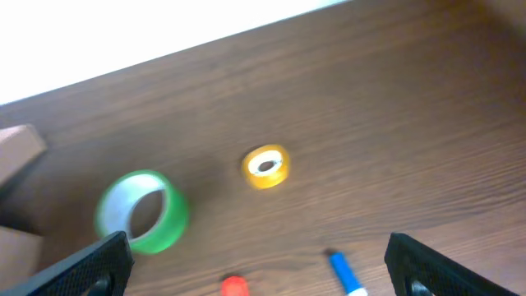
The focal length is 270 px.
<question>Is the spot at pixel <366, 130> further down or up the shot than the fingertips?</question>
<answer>Up.</answer>
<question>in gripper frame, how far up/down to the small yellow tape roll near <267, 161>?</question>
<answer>Down 9.6 centimeters.</answer>
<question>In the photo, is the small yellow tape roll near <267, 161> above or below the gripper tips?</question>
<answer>Above.</answer>
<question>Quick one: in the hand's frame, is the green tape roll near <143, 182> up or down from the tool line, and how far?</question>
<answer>Down 11.0 centimeters.</answer>
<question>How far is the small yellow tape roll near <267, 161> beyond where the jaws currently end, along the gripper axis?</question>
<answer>Approx. 24.8 centimeters.</answer>
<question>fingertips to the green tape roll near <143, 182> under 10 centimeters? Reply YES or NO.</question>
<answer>NO.</answer>
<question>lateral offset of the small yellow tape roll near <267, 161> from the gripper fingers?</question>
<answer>Right 0.8 centimeters.</answer>
